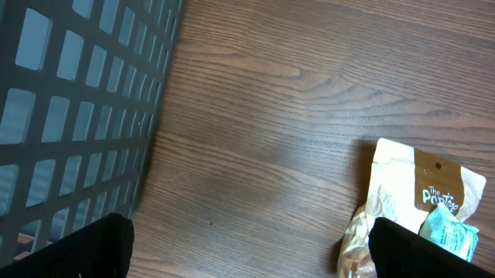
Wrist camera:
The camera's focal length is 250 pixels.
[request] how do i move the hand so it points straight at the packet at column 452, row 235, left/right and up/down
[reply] 195 millimetres right / 113 millimetres down
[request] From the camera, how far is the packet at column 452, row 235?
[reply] 236 millimetres
